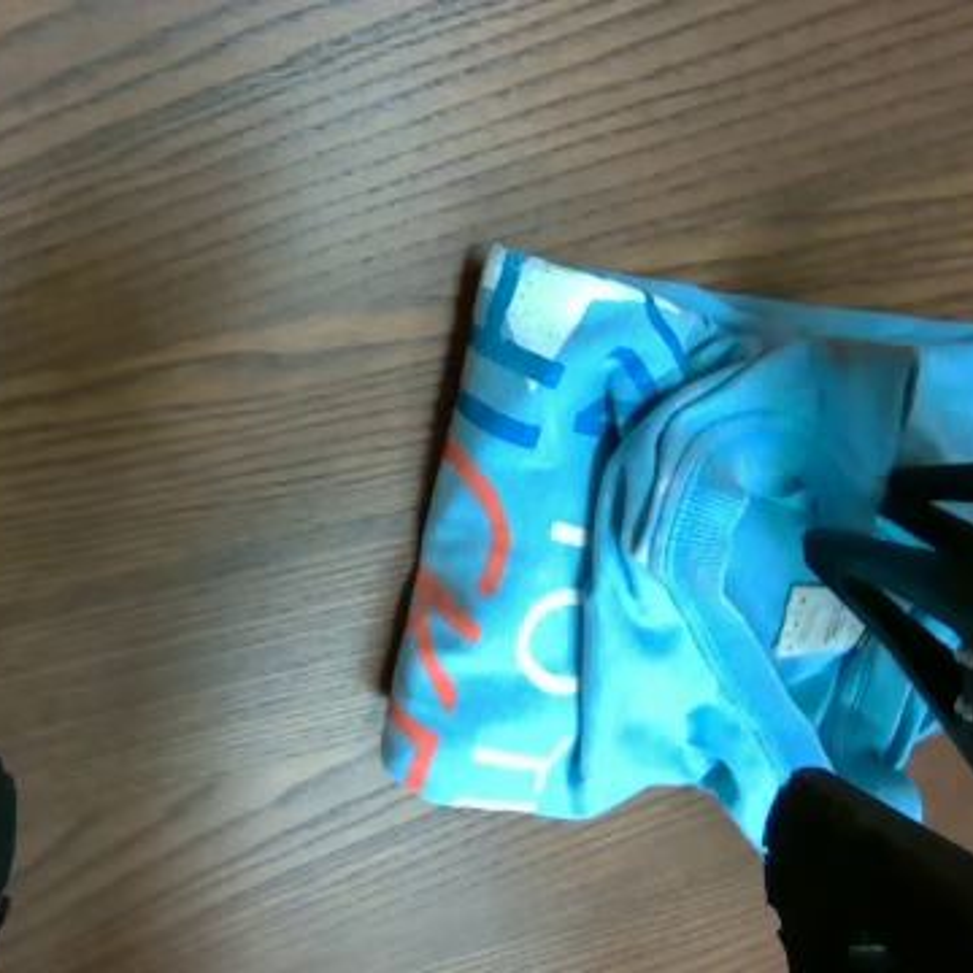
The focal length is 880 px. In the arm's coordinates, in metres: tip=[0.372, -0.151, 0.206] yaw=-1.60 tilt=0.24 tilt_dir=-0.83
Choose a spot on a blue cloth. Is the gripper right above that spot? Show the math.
Blue cloth: pixel (693, 420)
Going straight down, the gripper lands at: (285, 408)
Offset right in the picture ≈ 0.125 m
Offset up in the picture ≈ 0.003 m
Picture right, in the arm's axes = (cos(yaw), sin(yaw)) = (cos(-1.60), sin(-1.60)) = (-0.029, -1.000)
Picture up, in the arm's axes = (-sin(yaw), cos(yaw)) = (1.000, -0.029)
Move = offset right × picture right + offset up × picture up = 0.125 × (-0.029, -1.000) + 0.003 × (1.000, -0.029) = (-0.001, -0.125) m
Goal = tip + move = (0.372, -0.151) + (-0.001, -0.125) = (0.371, -0.276) m
Distance to move = √((-0.001)² + (-0.125)²) = 0.125 m
Lined up (within 0.02 m)? 0.125 ≥ 0.02, so no
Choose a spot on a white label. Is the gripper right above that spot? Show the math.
White label: pixel (822, 631)
Going straight down, the gripper lands at: (285, 408)
Offset right in the picture ≈ 0.186 m
Offset up in the picture ≈ -0.076 m
Picture right, in the arm's axes = (cos(yaw), sin(yaw)) = (cos(-1.60), sin(-1.60)) = (-0.029, -1.000)
Picture up, in the arm's axes = (-sin(yaw), cos(yaw)) = (1.000, -0.029)
Move = offset right × picture right + offset up × picture up = 0.186 × (-0.029, -1.000) + (-0.076) × (1.000, -0.029) = (-0.081, -0.184) m
Goal = tip + move = (0.372, -0.151) + (-0.081, -0.184) = (0.291, -0.335) m
Distance to move = √((-0.081)² + (-0.184)²) = 0.201 m
Lined up (within 0.02 m)? 0.201 ≥ 0.02, so no
